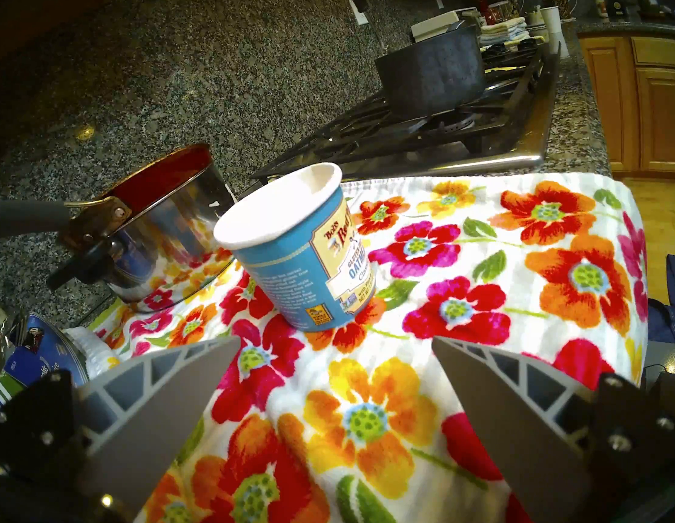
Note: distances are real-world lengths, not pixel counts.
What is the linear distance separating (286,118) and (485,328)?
0.72 m

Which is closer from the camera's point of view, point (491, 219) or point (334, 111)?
point (491, 219)

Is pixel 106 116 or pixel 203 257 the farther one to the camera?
pixel 106 116

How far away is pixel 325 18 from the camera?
0.77 meters

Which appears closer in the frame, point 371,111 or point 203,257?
point 203,257

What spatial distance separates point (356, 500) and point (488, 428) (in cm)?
6.3

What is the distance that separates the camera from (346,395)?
0.14m

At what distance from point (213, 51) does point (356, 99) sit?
47.3 centimetres

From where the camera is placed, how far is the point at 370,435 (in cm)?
12.3

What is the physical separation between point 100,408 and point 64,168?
21.42 inches

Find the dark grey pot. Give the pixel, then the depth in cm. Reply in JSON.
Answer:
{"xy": [432, 68], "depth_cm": 34.9}

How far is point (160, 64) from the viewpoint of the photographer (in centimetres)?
48.5

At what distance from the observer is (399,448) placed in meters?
0.11

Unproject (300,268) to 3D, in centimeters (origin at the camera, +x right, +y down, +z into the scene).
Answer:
(-2.0, 0.4, 15.8)

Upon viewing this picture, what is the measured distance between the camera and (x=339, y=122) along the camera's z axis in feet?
2.40

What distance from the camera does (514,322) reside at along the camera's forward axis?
0.14 metres

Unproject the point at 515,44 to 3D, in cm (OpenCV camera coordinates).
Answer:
(58.5, -71.2, 82.4)

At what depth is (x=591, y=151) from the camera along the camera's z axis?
0.23 meters
